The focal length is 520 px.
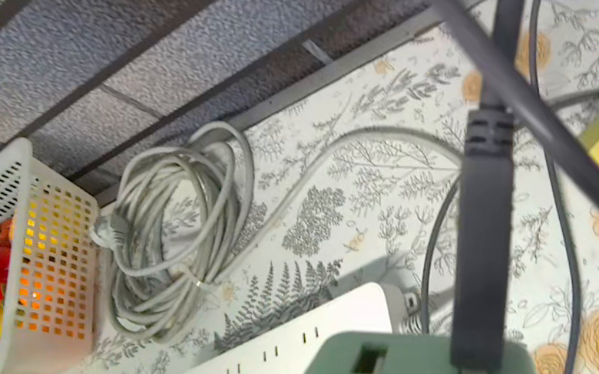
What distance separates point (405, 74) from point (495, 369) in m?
0.386

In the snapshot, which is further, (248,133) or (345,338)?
(248,133)

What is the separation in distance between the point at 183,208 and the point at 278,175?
5.62 inches

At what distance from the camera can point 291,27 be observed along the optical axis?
51.1 centimetres

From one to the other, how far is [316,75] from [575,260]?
0.328 meters

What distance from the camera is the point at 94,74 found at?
580 millimetres

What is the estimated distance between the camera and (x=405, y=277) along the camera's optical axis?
385 mm

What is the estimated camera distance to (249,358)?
43.2cm

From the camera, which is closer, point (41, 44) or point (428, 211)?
point (428, 211)

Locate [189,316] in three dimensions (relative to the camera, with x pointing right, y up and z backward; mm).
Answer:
(-101, -120, -546)

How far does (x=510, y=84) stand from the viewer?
82mm

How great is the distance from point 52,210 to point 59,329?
12.8 cm

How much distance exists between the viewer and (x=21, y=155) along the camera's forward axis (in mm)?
657

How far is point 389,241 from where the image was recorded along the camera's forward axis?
403 mm

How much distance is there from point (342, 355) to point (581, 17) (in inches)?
13.67

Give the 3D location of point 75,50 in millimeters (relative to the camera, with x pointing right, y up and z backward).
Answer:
(-204, 122, -548)

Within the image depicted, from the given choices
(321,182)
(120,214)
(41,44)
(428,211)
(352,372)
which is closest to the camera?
(352,372)

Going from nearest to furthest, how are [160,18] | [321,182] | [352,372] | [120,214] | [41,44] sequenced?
[352,372] → [321,182] → [160,18] → [41,44] → [120,214]

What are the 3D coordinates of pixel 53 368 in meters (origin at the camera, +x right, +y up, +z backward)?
(-0.248, -0.179, -0.613)

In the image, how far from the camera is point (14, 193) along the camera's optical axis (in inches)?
29.03

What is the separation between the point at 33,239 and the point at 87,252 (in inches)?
2.77

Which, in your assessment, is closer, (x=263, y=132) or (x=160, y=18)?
(x=160, y=18)

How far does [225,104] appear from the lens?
24.27 inches
